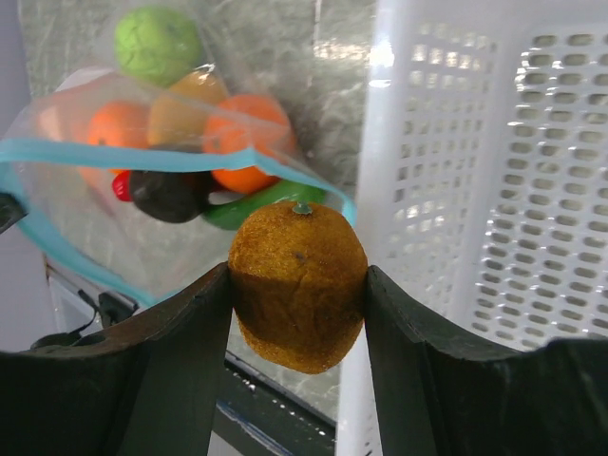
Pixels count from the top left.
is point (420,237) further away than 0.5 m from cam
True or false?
false
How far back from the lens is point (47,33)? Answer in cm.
~49.1 cm
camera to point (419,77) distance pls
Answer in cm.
~15.9 cm
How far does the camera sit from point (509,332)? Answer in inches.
~9.8 in
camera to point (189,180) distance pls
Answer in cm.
~29.7 cm
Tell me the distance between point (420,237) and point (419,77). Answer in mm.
~82 mm
